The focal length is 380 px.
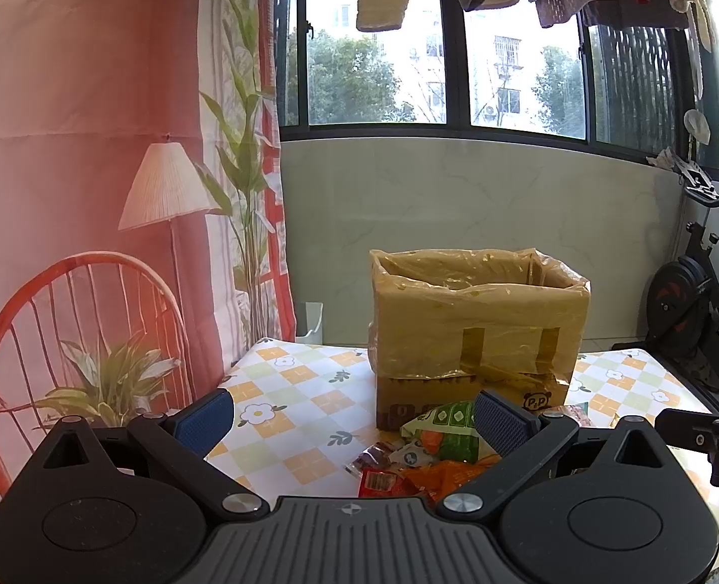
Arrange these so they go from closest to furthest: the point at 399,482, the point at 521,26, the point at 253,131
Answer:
1. the point at 399,482
2. the point at 253,131
3. the point at 521,26

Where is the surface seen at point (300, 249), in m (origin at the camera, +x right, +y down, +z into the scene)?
(-0.267, -0.193, 1.671)

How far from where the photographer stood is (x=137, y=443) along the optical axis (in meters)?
0.077

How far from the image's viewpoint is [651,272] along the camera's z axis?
1.595 metres

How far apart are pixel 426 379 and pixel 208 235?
1.467ft

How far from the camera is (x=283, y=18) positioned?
4.850 feet

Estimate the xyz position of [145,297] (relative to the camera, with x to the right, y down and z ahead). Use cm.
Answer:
(-30.0, 0.5, 46.8)

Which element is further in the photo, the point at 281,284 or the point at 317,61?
the point at 317,61

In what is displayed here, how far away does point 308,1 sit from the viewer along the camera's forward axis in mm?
1416

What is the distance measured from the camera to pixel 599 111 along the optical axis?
1515 millimetres

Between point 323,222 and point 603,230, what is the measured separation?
137.5 cm

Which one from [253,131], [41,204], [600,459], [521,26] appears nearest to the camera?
[600,459]

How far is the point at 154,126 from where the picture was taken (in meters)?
0.445

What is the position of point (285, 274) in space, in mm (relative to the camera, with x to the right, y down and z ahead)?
(-206, -48, 1032)

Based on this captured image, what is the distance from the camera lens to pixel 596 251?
5.273 ft

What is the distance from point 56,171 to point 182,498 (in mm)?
406

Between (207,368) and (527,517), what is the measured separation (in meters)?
0.678

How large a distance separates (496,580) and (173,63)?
661 millimetres

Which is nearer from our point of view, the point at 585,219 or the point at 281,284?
the point at 281,284

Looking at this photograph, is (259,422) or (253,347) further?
(253,347)

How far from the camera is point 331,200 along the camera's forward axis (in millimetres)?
1609

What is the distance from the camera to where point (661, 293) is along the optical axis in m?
1.440

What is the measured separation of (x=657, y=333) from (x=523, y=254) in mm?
1524
